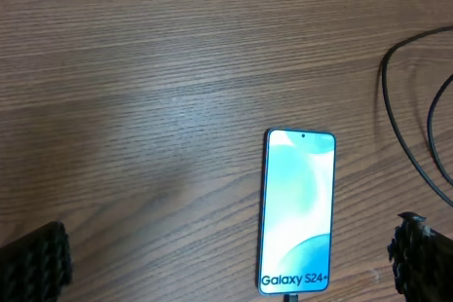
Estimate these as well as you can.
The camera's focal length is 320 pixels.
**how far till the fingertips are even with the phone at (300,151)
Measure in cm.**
The phone at (300,151): 19.7 centimetres.

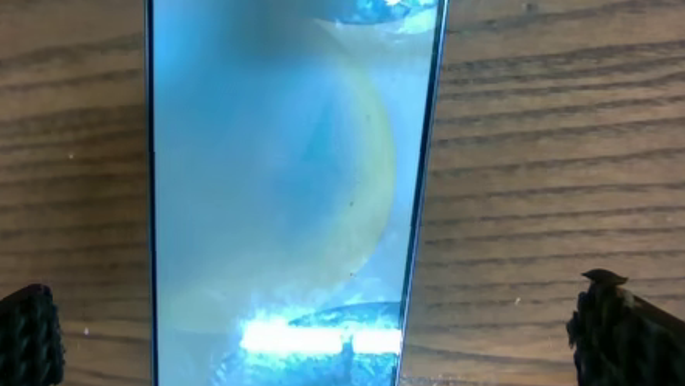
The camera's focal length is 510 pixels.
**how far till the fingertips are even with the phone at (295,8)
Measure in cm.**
The phone at (295,8): 5.5 centimetres.

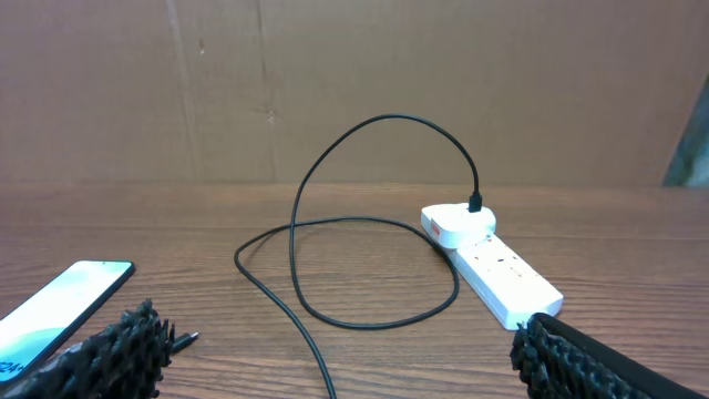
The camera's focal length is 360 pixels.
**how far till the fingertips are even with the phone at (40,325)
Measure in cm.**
The phone at (40,325): 17.9 centimetres.

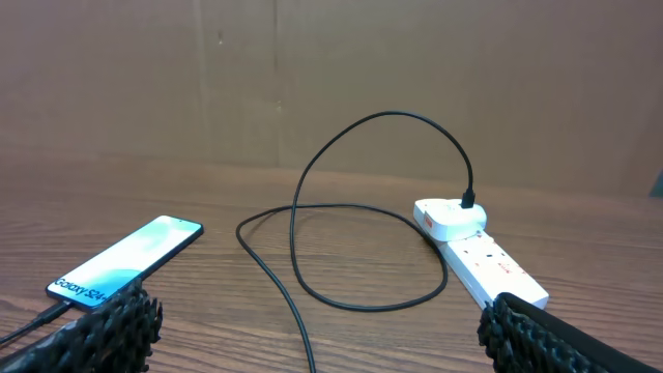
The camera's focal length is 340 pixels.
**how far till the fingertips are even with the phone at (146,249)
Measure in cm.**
The phone at (146,249): 25.5 centimetres.

